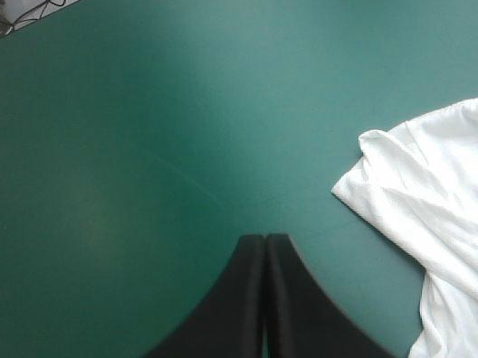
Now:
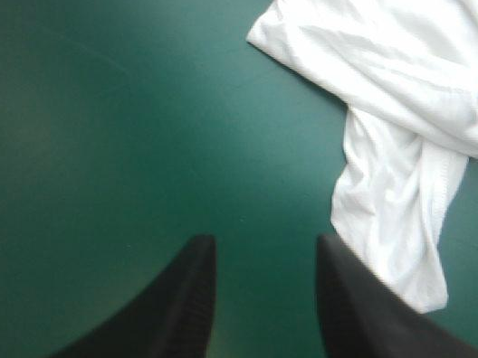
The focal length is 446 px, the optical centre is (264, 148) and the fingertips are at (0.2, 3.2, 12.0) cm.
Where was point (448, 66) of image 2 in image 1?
out of view
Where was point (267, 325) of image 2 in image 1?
out of view
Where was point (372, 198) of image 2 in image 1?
out of view
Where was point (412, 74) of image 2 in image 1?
out of view
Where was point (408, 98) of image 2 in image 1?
out of view
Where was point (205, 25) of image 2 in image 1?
[294, 173]
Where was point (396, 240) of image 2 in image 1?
out of view
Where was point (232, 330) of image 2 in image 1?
out of view
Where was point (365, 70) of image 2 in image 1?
[445, 240]
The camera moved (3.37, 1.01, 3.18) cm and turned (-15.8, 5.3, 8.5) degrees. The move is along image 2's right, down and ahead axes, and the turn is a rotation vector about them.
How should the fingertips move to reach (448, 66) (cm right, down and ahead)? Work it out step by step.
Same point in image 1: out of view, so can't triangulate
Depth: about 31.3 cm
Right of the camera = (x - centre x) * depth / focal length = (448 - 264) * 31.3 / 446 = 12.9 cm
Down from the camera = (y - centre y) * depth / focal length = (66 - 148) * 31.3 / 446 = -5.8 cm
Offset = (right, down, depth) - fingertips = (12.9, -5.8, 31.3) - (0.2, 3.2, 12.0) = (12.7, -9.0, 19.3) cm
Would closing now pinch that exact spot? no
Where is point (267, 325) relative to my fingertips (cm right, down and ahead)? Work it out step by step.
Same point in image 1: out of view, so can't triangulate
Depth: about 32.2 cm
Right of the camera = (x - centre x) * depth / focal length = (267 - 264) * 32.2 / 446 = 0.2 cm
Down from the camera = (y - centre y) * depth / focal length = (325 - 148) * 32.2 / 446 = 12.8 cm
Offset = (right, down, depth) - fingertips = (0.2, 12.8, 32.2) - (0.2, 3.2, 12.0) = (0.0, 9.6, 20.2) cm
Would closing now pinch that exact spot? no
